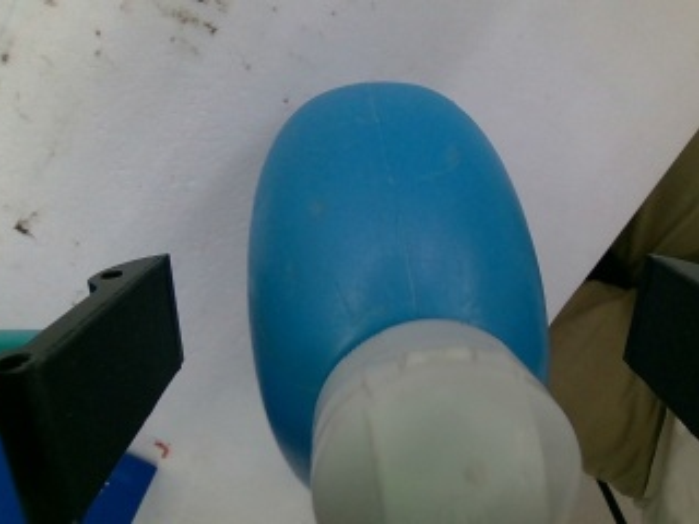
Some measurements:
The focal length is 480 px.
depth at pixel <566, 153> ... 23.7 cm
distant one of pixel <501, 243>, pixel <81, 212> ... Pixel <81, 212>
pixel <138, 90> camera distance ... 21.7 cm
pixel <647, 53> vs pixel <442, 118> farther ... Pixel <647, 53>
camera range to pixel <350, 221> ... 7.3 cm
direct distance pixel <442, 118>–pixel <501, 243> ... 2.4 cm
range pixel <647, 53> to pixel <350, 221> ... 23.3 cm
